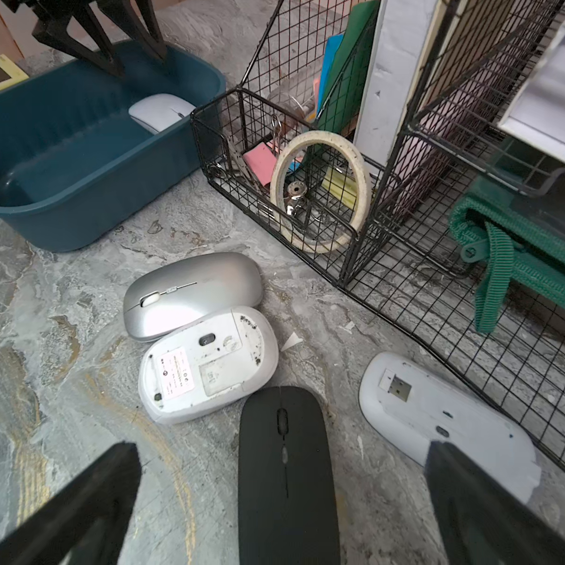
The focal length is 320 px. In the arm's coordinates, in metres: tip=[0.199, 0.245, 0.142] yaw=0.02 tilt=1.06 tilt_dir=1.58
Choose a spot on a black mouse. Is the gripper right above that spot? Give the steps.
Black mouse: at (286, 490)
Where the gripper would land: (285, 484)
Offset right in the picture: about 0.001 m
Offset up in the picture: about -0.003 m
Picture right, in the arm's axes = (cos(yaw), sin(yaw)) = (cos(0.02), sin(0.02)) = (1.000, 0.020)
Picture up, in the arm's axes = (-sin(yaw), cos(yaw)) = (-0.020, 1.000)
Move = offset right * picture right + offset up * picture up = 0.001 * (1.000, 0.020) + (-0.003) * (-0.020, 1.000) = (0.001, -0.003) m
Target = tip + move = (0.199, 0.245) + (0.001, -0.003) = (0.200, 0.242) m
Length of the move = sqrt(0.001^2 + (-0.003)^2) = 0.003 m
Lined up (within 0.02 m)? 0.003 < 0.02, so yes
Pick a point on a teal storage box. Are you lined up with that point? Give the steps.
Teal storage box: at (56, 205)
Where the gripper would land: (285, 484)
Offset right in the picture: about -0.179 m
Offset up in the picture: about 0.167 m
Picture right, in the arm's axes = (cos(yaw), sin(yaw)) = (cos(0.02), sin(0.02)) = (1.000, 0.020)
Picture up, in the arm's axes = (-sin(yaw), cos(yaw)) = (-0.020, 1.000)
Move = offset right * picture right + offset up * picture up = -0.179 * (1.000, 0.020) + 0.167 * (-0.020, 1.000) = (-0.182, 0.163) m
Target = tip + move = (0.199, 0.245) + (-0.182, 0.163) = (0.017, 0.408) m
Length of the move = sqrt((-0.182)^2 + 0.163^2) = 0.244 m
Lined up (within 0.02 m)? 0.244 >= 0.02, so no
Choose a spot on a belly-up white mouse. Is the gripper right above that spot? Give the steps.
Belly-up white mouse: at (208, 365)
Where the gripper would land: (285, 484)
Offset right in the picture: about -0.054 m
Offset up in the picture: about 0.063 m
Picture right, in the arm's axes = (cos(yaw), sin(yaw)) = (cos(0.02), sin(0.02)) = (1.000, 0.020)
Picture up, in the arm's axes = (-sin(yaw), cos(yaw)) = (-0.020, 1.000)
Move = offset right * picture right + offset up * picture up = -0.054 * (1.000, 0.020) + 0.063 * (-0.020, 1.000) = (-0.055, 0.062) m
Target = tip + move = (0.199, 0.245) + (-0.055, 0.062) = (0.144, 0.307) m
Length of the move = sqrt((-0.055)^2 + 0.062^2) = 0.083 m
Lined up (within 0.02 m)? 0.083 >= 0.02, so no
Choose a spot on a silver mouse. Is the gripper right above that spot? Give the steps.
Silver mouse: at (193, 293)
Where the gripper would land: (285, 484)
Offset right in the picture: about -0.074 m
Offset up in the picture: about 0.117 m
Picture right, in the arm's axes = (cos(yaw), sin(yaw)) = (cos(0.02), sin(0.02)) = (1.000, 0.020)
Picture up, in the arm's axes = (-sin(yaw), cos(yaw)) = (-0.020, 1.000)
Move = offset right * picture right + offset up * picture up = -0.074 * (1.000, 0.020) + 0.117 * (-0.020, 1.000) = (-0.076, 0.116) m
Target = tip + move = (0.199, 0.245) + (-0.076, 0.116) = (0.123, 0.361) m
Length of the move = sqrt((-0.076)^2 + 0.116^2) = 0.139 m
Lined up (within 0.02 m)? 0.139 >= 0.02, so no
